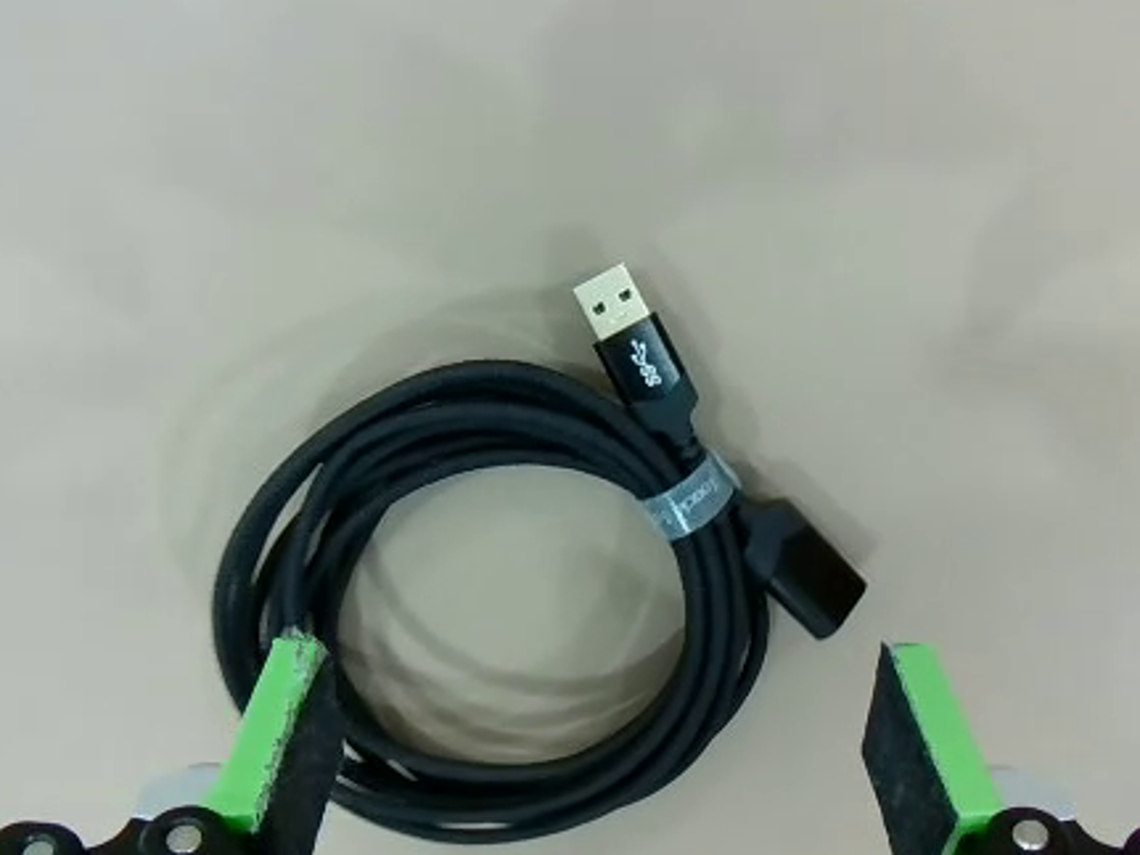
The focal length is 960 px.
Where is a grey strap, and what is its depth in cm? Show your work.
Location: (707, 491)
Endpoints: (657, 526), (731, 470)
Span in the image = √((731 - 657)² + (526 - 470)²) = 93 px
Real span ≈ 1.9 cm
Distance from the camera = focal length · real span / span in the image = 960 · 1.9 / 93 = 19.6 cm
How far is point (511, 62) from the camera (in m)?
0.192
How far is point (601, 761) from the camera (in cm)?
22.6
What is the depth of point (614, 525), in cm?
22.1
